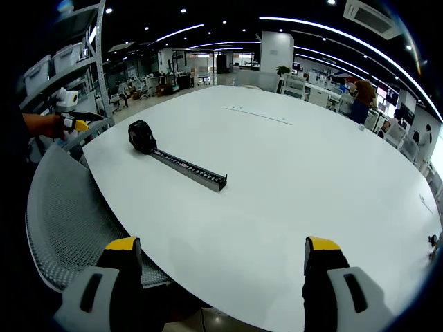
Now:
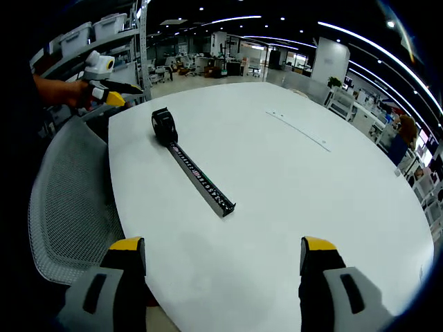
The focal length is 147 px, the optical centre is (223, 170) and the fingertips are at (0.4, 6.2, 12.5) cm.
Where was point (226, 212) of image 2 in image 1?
[221, 185]
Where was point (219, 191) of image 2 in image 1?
[208, 172]
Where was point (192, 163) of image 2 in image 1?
[176, 159]
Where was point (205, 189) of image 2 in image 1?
[195, 175]
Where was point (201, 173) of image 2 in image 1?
[188, 163]
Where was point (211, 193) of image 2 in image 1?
[202, 175]
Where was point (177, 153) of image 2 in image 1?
[160, 155]
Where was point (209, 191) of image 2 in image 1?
[200, 174]
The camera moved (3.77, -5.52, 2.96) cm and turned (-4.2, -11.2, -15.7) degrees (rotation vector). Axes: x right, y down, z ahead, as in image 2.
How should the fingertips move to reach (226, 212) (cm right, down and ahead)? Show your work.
In image 1: (221, 185)
Lens distortion: small
With the camera's turn undone = (221, 185) rotated by (4.2, 11.2, 15.7) degrees = (247, 177)
Shift in y = 177 - 212 = -35 px
Pixels from centre = 177 - 170 = 7 px
Depth = (focal length * move down - pixels from centre * move ahead) / shift = (147 * (-5.52) - 7 * 2.96) / (-35) = (-811.44 - 20.72) / (-35) = -832.16 / (-35) = 23.8 cm
Right of the camera ≈ 0.4 cm
Down from the camera ≈ 7.1 cm
Offset = (right, down, depth) - fingertips = (0.4, 7.1, 23.8) - (0.4, 6.2, 12.5) = (0.0, 0.9, 11.3) cm
Between the fingers? no
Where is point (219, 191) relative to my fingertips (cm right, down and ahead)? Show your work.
In image 1: (208, 172)
Lens distortion: small
With the camera's turn undone = (208, 172) rotated by (4.2, 11.2, 15.7) degrees = (238, 161)
Shift in y = 161 - 191 = -30 px
Pixels from centre = 161 - 170 = -9 px
Depth = (focal length * move down - pixels from centre * move ahead) / shift = (147 * (-5.52) - (-9) * 2.96) / (-30) = (-811.44 - (-26.64)) / (-30) = -784.8 / (-30) = 26.2 cm
Right of the camera = (x - centre x) * depth / focal length = (219 - 223) * 26.2 / 147 = -0.7 cm
Down from the camera = (y - centre y) * depth / focal length = (191 - 170) * 26.2 / 147 = 3.7 cm
Offset = (right, down, depth) - fingertips = (-0.7, 3.7, 26.2) - (0.4, 6.2, 12.5) = (-1.1, -2.5, 13.7) cm
Between the fingers? no
